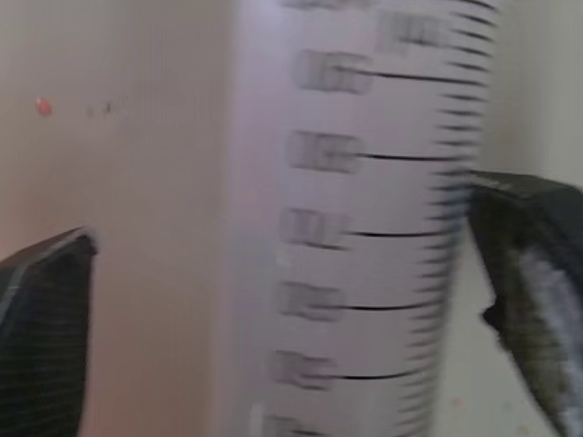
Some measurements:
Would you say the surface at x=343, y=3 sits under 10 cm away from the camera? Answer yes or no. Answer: Yes.
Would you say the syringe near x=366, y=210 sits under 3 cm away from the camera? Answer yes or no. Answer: No.
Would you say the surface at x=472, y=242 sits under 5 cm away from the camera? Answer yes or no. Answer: No.
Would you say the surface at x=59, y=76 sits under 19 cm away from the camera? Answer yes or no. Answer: Yes.
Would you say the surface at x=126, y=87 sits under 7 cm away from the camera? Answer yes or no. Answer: No.
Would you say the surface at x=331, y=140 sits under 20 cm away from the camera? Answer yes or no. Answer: Yes.
